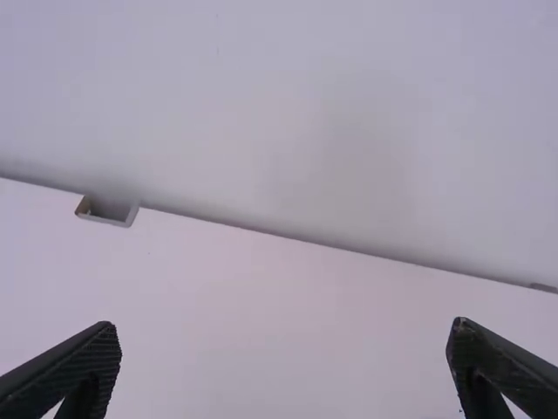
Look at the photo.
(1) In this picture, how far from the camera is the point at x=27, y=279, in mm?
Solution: 335 millimeters
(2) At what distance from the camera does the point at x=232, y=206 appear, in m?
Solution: 0.418 meters
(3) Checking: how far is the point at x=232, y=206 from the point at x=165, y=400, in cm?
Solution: 21.4 centimeters
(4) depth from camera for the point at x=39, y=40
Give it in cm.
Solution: 28.2 centimeters
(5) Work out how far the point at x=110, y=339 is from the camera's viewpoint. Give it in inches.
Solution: 3.6 inches
